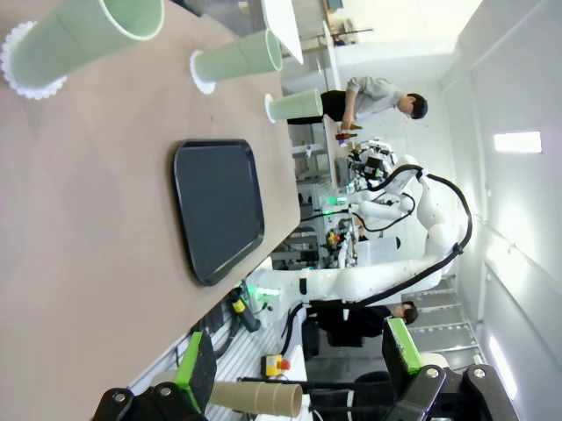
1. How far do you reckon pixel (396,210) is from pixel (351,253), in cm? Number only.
61.8
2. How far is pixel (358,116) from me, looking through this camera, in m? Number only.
2.549
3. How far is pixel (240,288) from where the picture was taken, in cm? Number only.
92.2
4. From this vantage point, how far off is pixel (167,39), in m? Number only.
0.491
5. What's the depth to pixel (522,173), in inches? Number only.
100.6
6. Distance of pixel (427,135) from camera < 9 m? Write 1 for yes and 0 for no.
1
